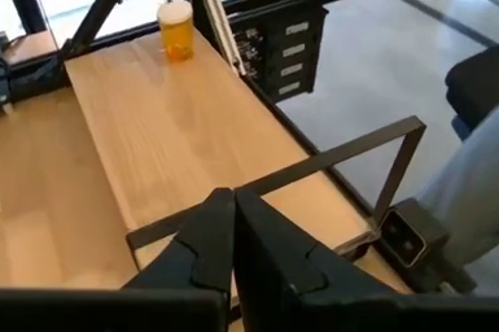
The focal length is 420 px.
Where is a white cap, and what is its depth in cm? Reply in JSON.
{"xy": [174, 13], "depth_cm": 53.0}
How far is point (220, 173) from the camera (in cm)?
42.8
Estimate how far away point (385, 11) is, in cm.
229.5
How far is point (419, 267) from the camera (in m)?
0.37
